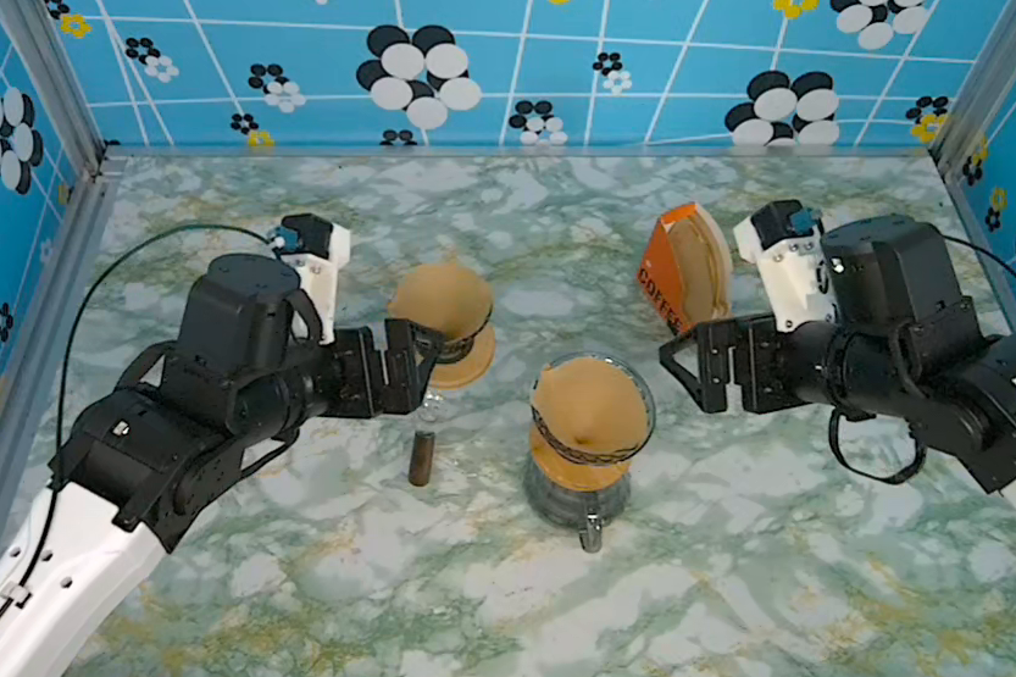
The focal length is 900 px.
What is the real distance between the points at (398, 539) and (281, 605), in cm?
12.6
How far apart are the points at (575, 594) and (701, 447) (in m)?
0.214
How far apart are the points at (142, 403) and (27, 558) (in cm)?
10.0
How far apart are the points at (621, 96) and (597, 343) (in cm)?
36.1
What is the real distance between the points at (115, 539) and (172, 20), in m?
0.785
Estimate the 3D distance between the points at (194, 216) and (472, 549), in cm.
56.4
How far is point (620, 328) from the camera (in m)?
1.055
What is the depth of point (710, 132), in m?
1.241
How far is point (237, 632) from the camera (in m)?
0.838
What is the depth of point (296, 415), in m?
0.600
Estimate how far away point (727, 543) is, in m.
0.891
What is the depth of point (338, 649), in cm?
82.8
